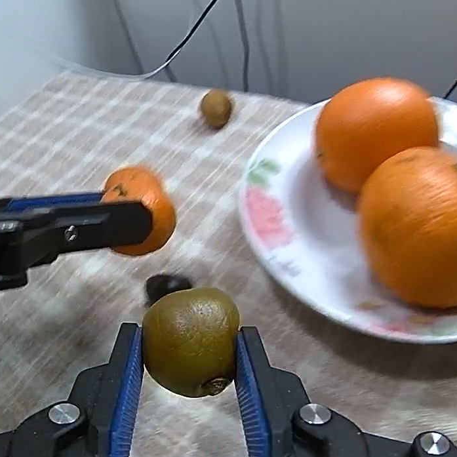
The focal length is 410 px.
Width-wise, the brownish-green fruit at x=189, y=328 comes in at 0.027 metres.
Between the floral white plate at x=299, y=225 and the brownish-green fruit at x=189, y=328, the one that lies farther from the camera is the floral white plate.
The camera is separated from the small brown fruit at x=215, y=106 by 0.306 metres.
